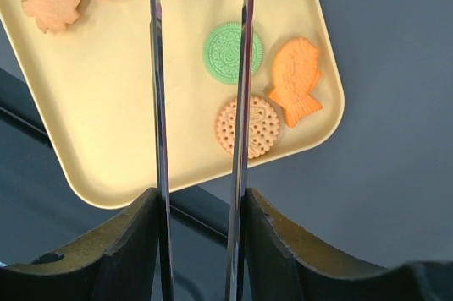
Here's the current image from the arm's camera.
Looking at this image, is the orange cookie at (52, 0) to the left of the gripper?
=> yep
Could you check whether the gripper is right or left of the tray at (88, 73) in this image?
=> right
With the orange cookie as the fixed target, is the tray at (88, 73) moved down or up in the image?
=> up
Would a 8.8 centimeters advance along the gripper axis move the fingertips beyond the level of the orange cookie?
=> nope
